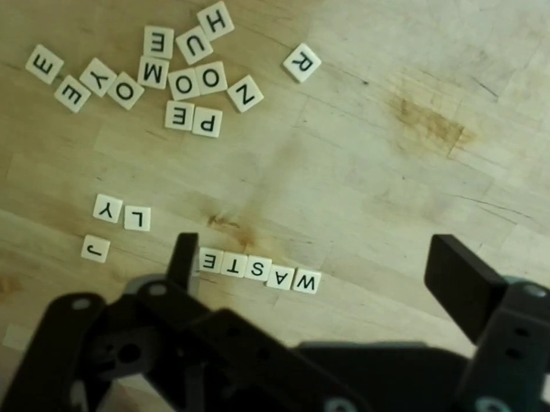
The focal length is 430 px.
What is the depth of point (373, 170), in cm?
30.7
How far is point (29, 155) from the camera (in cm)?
30.3
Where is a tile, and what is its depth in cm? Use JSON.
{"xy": [43, 66], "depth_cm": 28.1}
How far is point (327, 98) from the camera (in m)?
0.29
